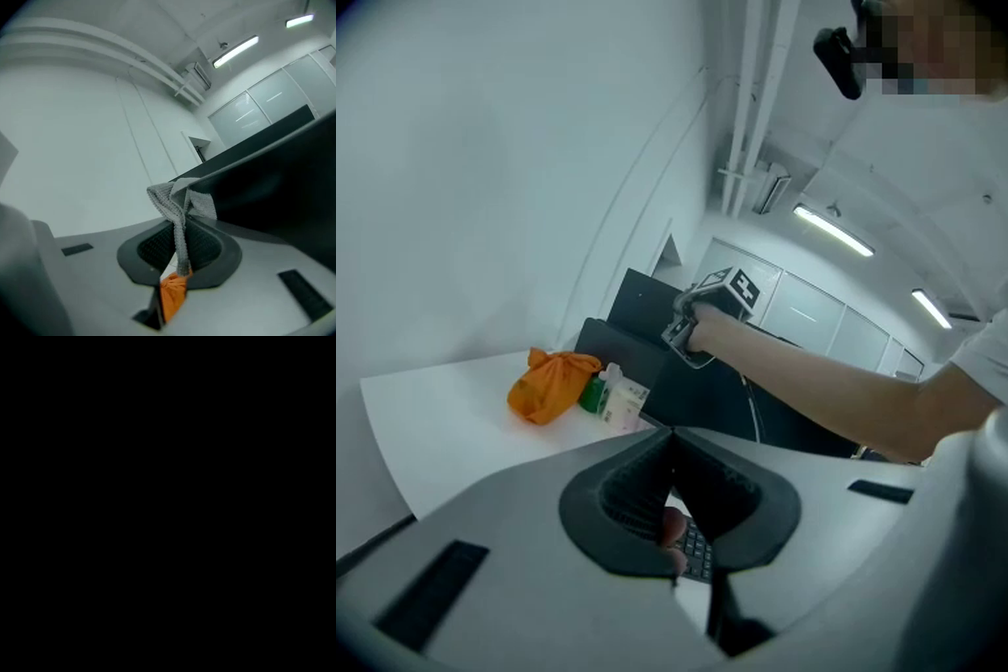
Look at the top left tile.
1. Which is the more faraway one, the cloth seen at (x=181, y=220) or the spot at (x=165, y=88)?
spot at (x=165, y=88)
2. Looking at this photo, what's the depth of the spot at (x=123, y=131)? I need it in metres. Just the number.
0.792
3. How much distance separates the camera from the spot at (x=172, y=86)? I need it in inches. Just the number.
61.3
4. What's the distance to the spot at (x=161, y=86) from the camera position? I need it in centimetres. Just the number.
194.3
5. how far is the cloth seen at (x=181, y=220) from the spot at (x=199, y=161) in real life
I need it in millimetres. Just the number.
1345
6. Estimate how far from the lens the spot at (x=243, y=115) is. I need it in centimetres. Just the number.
169.7
